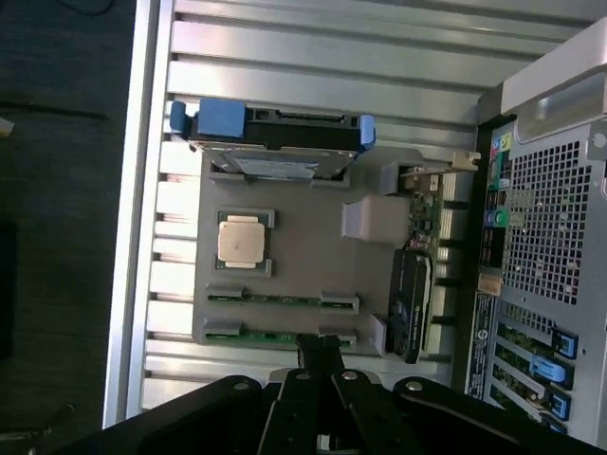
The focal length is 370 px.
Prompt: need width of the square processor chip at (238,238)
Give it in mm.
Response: 43 mm

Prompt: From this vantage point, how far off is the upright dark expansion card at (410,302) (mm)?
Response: 304 mm

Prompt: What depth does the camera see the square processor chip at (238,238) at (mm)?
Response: 351 mm

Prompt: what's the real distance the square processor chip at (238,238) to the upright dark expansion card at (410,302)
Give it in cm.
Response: 16.3 cm

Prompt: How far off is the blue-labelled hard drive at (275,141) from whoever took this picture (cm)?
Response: 21.8 cm

